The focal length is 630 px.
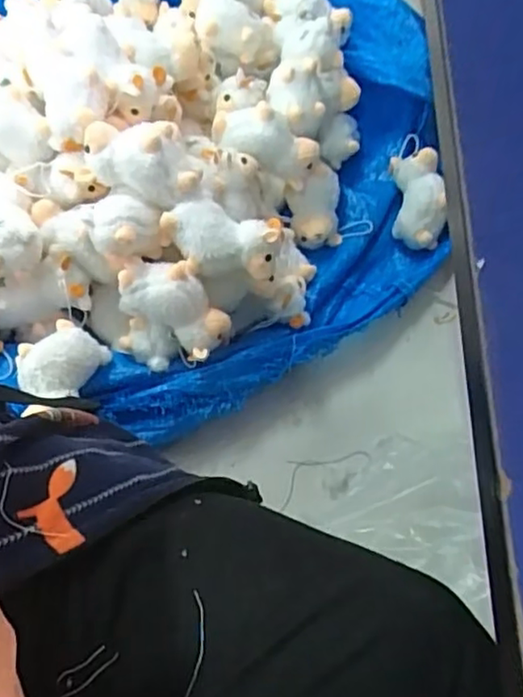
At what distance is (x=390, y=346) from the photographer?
2.686 ft

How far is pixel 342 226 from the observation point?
2.793 feet

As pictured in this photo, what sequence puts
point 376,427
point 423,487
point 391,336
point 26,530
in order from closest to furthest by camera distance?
point 26,530
point 423,487
point 376,427
point 391,336

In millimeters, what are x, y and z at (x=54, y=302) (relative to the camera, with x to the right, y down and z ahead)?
(-229, -50, 697)

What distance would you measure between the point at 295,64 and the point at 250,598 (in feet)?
2.146

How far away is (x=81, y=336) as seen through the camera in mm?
658

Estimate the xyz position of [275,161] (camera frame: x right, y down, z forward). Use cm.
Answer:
(1.6, -22.1, 77.9)

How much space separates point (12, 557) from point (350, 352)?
0.595 m

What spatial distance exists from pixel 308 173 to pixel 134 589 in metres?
0.612

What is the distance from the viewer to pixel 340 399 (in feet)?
2.563

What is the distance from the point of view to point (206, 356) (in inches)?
26.40

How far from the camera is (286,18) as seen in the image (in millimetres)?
882

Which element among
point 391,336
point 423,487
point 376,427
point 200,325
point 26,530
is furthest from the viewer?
point 391,336

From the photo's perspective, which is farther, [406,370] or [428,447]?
[406,370]

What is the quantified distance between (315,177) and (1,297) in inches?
15.89

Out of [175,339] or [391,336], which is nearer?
[175,339]

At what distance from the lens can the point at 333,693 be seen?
0.298 m

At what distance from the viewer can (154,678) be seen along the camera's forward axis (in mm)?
302

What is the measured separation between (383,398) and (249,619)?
49.9 cm

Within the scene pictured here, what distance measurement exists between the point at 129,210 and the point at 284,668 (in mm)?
491

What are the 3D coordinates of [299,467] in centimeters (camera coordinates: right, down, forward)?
(4.5, 14.0, 72.7)

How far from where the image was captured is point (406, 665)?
0.302 metres

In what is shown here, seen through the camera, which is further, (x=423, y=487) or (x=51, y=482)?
(x=423, y=487)
